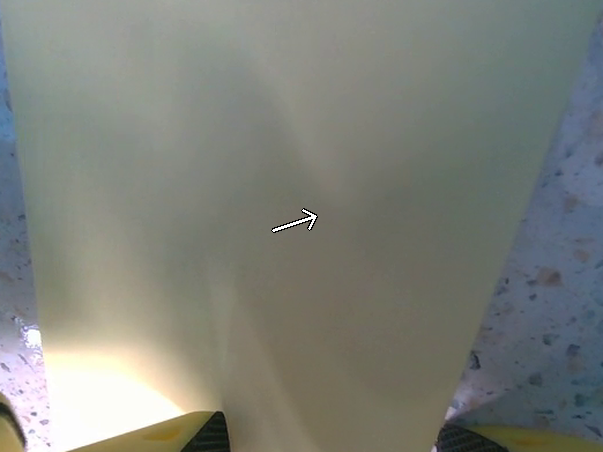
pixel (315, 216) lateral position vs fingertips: left by 0.2 inches
